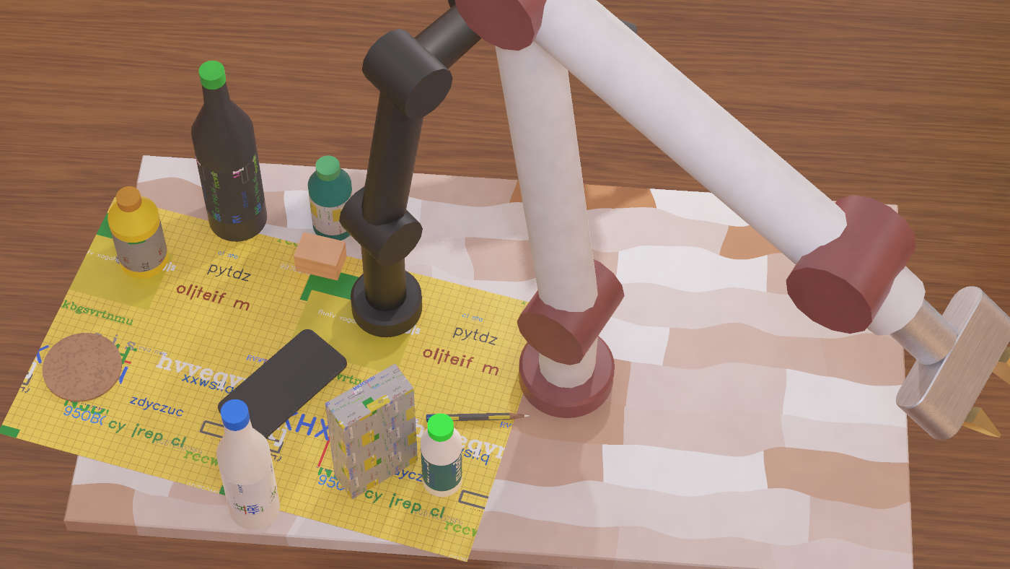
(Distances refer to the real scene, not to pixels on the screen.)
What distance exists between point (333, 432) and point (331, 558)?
2.471 ft

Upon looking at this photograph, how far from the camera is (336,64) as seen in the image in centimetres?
348.4

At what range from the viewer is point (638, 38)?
1.88m

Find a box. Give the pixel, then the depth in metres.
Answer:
(372,431), 2.251 metres

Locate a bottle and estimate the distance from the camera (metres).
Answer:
(137, 234), 2.439 metres

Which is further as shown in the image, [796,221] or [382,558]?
[382,558]

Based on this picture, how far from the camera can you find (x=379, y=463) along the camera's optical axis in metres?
2.32

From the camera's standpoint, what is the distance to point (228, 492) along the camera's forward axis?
7.436 ft

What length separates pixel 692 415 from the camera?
241.8 cm

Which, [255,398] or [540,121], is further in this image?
[255,398]

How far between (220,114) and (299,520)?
1.617 ft

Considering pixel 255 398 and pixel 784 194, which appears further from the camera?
pixel 255 398

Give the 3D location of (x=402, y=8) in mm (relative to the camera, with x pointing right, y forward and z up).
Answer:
(-184, 3556, 497)

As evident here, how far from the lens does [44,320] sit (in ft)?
10.46

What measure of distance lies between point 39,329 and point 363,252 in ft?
3.29

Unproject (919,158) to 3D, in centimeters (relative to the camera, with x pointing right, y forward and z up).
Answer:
(71.0, 338.4, 21.6)

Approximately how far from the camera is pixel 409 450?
7.689 feet

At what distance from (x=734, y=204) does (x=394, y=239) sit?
1.841 ft

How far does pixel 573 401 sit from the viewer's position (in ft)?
7.83
